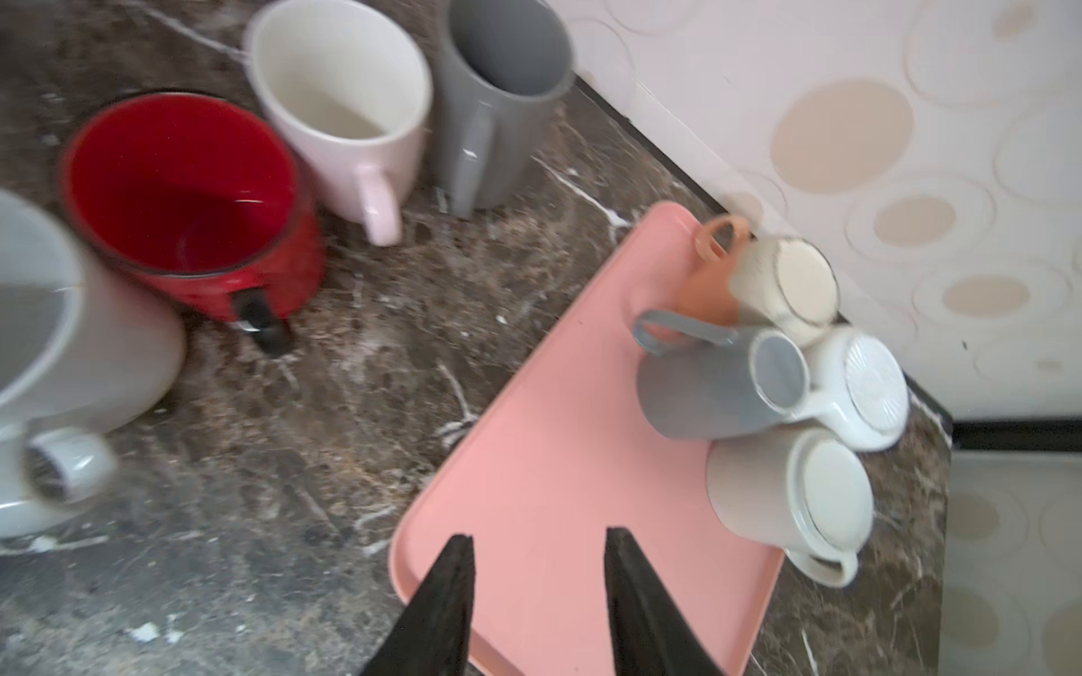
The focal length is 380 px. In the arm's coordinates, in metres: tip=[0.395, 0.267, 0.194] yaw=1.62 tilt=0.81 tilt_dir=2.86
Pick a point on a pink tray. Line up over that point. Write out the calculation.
Pink tray: at (561, 468)
Where the gripper would land: (450, 491)
Offset right in the picture ≈ 0.081 m
Offset up in the picture ≈ 0.013 m
Picture right, in the arm's axes = (cos(yaw), sin(yaw)) = (cos(1.62), sin(1.62)) = (-0.049, 0.999)
Picture up, in the arm's axes = (-sin(yaw), cos(yaw)) = (-0.999, -0.049)
Move = offset right · picture right + offset up · picture up = 0.081 · (-0.049, 0.999) + 0.013 · (-0.999, -0.049) = (-0.017, 0.080) m
Goal = tip + move = (0.395, 0.267) + (-0.017, 0.080) = (0.378, 0.347) m
Length of the move = √((-0.017)² + 0.080²) = 0.082 m
Lined up before the move (within 0.02 m)? 0.082 ≥ 0.02, so no
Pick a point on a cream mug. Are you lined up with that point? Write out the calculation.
Cream mug: at (786, 482)
Where the gripper would land: (450, 491)
Offset right in the picture ≈ 0.216 m
Offset up in the picture ≈ 0.003 m
Picture right, in the arm's axes = (cos(yaw), sin(yaw)) = (cos(1.62), sin(1.62)) = (-0.049, 0.999)
Picture up, in the arm's axes = (-sin(yaw), cos(yaw)) = (-0.999, -0.049)
Move = offset right · picture right + offset up · picture up = 0.216 · (-0.049, 0.999) + 0.003 · (-0.999, -0.049) = (-0.014, 0.216) m
Goal = tip + move = (0.395, 0.267) + (-0.014, 0.216) = (0.381, 0.483) m
Length of the move = √((-0.014)² + 0.216²) = 0.216 m
Lined up (within 0.02 m)? 0.216 ≥ 0.02, so no
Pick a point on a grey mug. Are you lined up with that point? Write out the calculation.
Grey mug: at (723, 381)
Where the gripper would land: (450, 491)
Offset right in the picture ≈ 0.161 m
Offset up in the picture ≈ 0.064 m
Picture right, in the arm's axes = (cos(yaw), sin(yaw)) = (cos(1.62), sin(1.62)) = (-0.049, 0.999)
Picture up, in the arm's axes = (-sin(yaw), cos(yaw)) = (-0.999, -0.049)
Move = offset right · picture right + offset up · picture up = 0.161 · (-0.049, 0.999) + 0.064 · (-0.999, -0.049) = (-0.072, 0.158) m
Goal = tip + move = (0.395, 0.267) + (-0.072, 0.158) = (0.323, 0.425) m
Length of the move = √((-0.072)² + 0.158²) = 0.174 m
Lined up (within 0.02 m)? 0.174 ≥ 0.02, so no
